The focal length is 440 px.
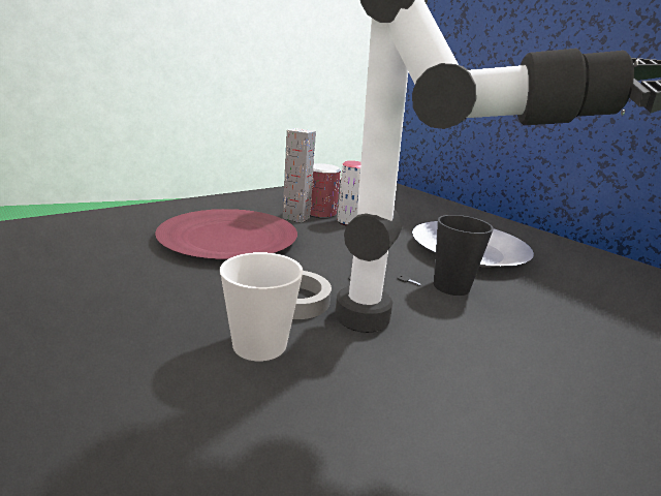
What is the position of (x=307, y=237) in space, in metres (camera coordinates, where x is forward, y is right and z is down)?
(0.869, -0.046, -0.022)

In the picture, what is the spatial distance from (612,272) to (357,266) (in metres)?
0.58

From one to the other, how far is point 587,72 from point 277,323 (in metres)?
0.38

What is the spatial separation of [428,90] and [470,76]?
0.04 meters

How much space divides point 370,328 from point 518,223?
67.7cm

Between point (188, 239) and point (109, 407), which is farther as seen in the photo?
point (188, 239)

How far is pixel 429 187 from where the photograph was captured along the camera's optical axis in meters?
1.27

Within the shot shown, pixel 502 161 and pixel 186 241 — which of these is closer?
pixel 186 241

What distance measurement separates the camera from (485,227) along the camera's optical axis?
2.255ft

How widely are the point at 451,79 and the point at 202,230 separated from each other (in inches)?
22.92

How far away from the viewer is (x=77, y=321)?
21.20 inches

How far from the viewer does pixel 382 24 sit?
45.0 centimetres

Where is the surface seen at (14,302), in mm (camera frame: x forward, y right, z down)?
(566, -411, 71)

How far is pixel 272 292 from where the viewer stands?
0.45 m

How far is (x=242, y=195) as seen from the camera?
1090 mm

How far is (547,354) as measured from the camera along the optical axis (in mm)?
561

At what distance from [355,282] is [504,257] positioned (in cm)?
41.6

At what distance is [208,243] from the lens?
78.7 centimetres

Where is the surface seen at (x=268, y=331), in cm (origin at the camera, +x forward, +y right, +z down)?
(47.8, -6.9, 9.1)

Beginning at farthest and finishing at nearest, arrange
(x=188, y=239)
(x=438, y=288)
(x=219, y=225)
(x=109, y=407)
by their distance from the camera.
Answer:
(x=219, y=225), (x=188, y=239), (x=438, y=288), (x=109, y=407)

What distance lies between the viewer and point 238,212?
927mm

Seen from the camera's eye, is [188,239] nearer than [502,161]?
Yes

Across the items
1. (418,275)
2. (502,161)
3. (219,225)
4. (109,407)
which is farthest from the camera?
(502,161)
